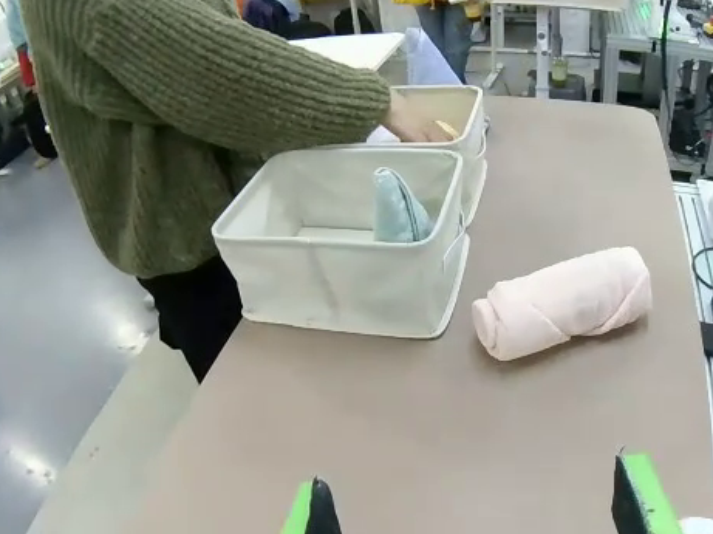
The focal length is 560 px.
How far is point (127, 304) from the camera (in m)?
2.294
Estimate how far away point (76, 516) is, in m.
1.489
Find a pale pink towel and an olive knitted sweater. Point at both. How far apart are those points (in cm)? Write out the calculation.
Pale pink towel: at (593, 294), depth ~ 61.2 cm
Olive knitted sweater: at (170, 98), depth ~ 59.5 cm
Difference in the image plane ~ 55.0 cm
Depth difference = 61.2 - 59.5 = 1.7 cm
Total distance = sqrt(difference in the image plane**2 + depth difference**2) = sqrt(55.0**2 + 1.7**2) = 55.0 cm
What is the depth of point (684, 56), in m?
2.047
